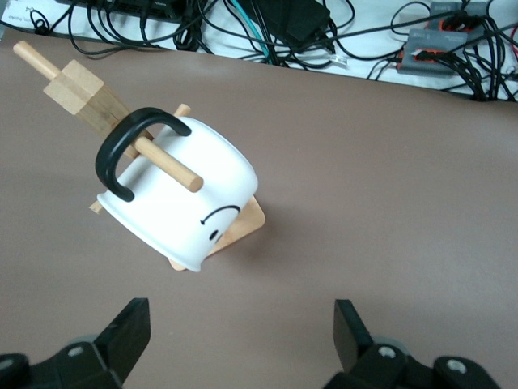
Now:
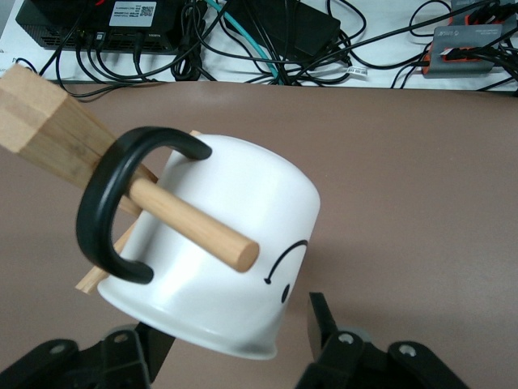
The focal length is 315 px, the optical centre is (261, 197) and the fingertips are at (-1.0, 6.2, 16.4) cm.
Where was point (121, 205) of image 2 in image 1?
[127, 150]
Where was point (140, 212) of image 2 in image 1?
[137, 156]
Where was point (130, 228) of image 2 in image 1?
[127, 166]
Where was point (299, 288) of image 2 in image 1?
[253, 244]
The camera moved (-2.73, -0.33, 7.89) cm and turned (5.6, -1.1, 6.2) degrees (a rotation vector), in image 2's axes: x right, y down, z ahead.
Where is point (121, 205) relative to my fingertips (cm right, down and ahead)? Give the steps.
Same point in image 1: (127, 150)
Lens distortion: small, but the parallax is too slight for a reliable depth
Depth by eye ~ 14.5 cm
Right of the camera = (x - centre x) * depth / focal length = (121 - 261) * 14.5 / 315 = -6.4 cm
Down from the camera = (y - centre y) * depth / focal length = (205 - 197) * 14.5 / 315 = 0.4 cm
Offset = (right, down, depth) - fingertips = (-6.4, 0.4, 14.5) - (-1.0, 6.2, 16.4) = (-5.4, -5.8, -1.9) cm
Between the fingers? no
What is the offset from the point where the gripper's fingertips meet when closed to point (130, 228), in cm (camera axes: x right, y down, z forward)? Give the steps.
Same point in image 1: (127, 166)
Lens distortion: small, but the parallax is too slight for a reliable depth
Depth by eye ~ 18.9 cm
Right of the camera = (x - centre x) * depth / focal length = (130 - 261) * 18.9 / 315 = -7.9 cm
Down from the camera = (y - centre y) * depth / focal length = (228 - 197) * 18.9 / 315 = 1.9 cm
Offset = (right, down, depth) - fingertips = (-7.9, 1.9, 18.9) - (-1.0, 6.2, 16.4) = (-6.9, -4.3, 2.5) cm
Between the fingers? no
